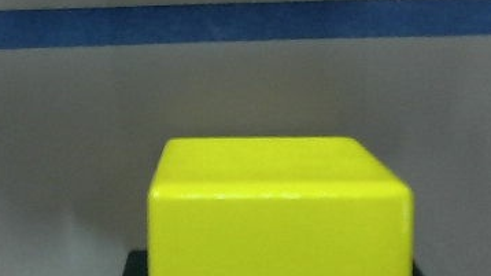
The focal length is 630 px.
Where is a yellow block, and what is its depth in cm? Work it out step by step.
Location: (280, 236)
Edges: (150, 273), (410, 273)
Size in pixels = 410 - 150 = 260 px
Actual size ~ 5.2 cm
Distance = focal length * actual size / size in pixels = 630 * 5.2 / 260 = 12.6 cm
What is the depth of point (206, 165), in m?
0.14
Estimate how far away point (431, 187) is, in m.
0.18
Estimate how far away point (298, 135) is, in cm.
17.4
